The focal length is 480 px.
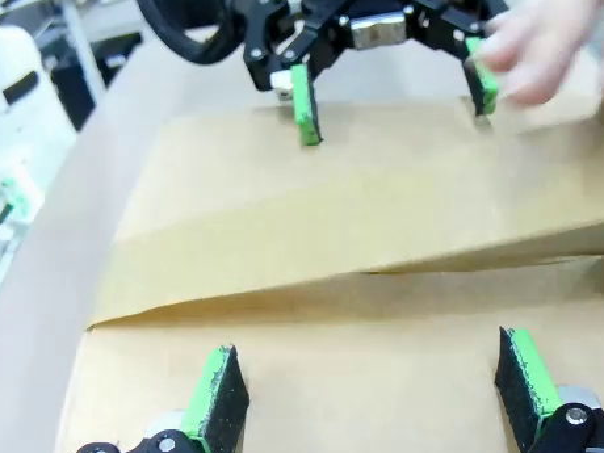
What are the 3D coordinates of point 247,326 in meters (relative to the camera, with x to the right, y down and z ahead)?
(-0.020, 0.036, 0.172)

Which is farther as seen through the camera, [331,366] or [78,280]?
[78,280]

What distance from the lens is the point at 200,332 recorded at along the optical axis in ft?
0.567

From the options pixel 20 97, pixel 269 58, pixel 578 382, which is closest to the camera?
pixel 578 382

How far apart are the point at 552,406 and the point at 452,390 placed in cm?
4.9

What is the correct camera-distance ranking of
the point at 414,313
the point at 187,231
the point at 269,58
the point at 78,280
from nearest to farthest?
the point at 414,313 < the point at 187,231 < the point at 269,58 < the point at 78,280

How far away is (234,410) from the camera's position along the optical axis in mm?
129

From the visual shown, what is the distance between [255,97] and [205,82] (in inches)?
3.11

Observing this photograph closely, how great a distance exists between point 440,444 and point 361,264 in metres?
0.067

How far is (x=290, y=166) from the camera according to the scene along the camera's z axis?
230mm

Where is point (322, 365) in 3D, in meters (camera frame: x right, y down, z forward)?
(0.006, 0.047, 0.157)

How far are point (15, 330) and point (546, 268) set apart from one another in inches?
13.98

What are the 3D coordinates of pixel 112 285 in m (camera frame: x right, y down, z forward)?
(-0.081, 0.024, 0.191)

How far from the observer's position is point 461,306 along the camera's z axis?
16.7cm

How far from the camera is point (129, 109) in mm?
500

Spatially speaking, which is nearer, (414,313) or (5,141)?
(414,313)

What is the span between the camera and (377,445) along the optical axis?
13.4 centimetres

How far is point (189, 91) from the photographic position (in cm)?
50.9

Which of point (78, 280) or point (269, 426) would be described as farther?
point (78, 280)

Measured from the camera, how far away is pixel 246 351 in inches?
6.48

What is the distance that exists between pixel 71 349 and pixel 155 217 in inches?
5.98

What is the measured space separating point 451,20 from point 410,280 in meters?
0.146

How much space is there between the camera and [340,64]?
512 millimetres
